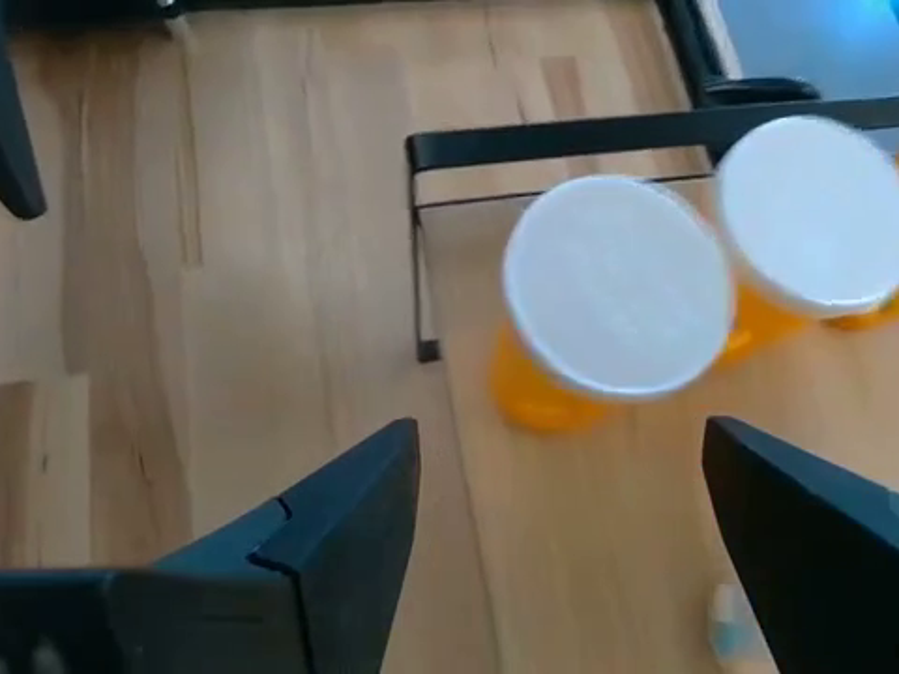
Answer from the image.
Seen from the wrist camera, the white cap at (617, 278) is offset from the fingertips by 0.009m right.
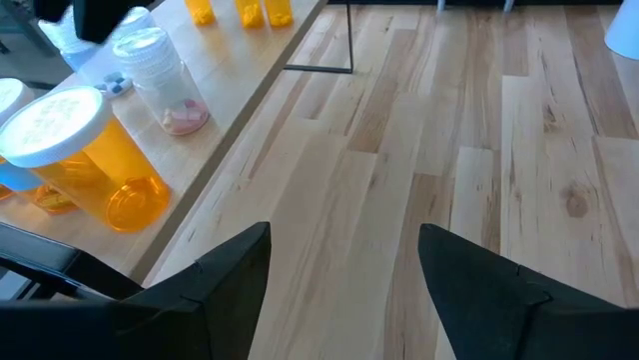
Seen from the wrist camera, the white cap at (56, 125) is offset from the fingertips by 0.120m left.
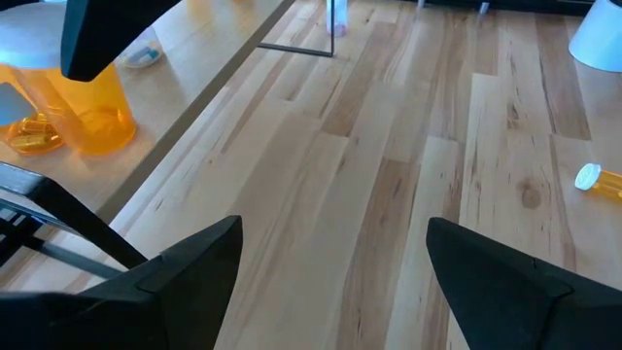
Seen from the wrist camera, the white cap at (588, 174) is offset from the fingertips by 0.264m right.
